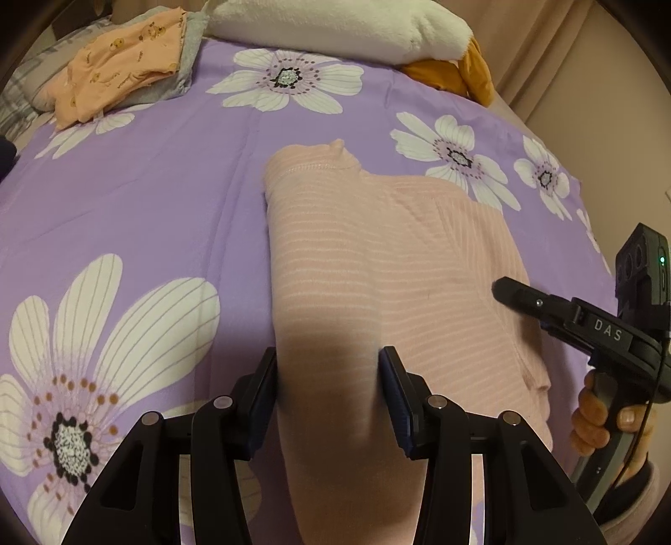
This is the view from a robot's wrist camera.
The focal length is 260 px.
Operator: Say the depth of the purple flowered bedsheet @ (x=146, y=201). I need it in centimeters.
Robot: 15.8 cm
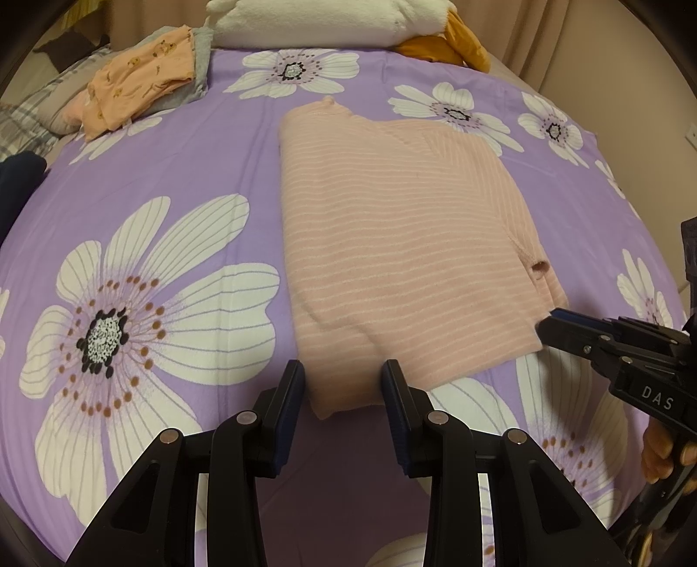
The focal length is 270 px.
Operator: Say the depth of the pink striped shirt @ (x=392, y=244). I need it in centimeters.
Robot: 14.1 cm
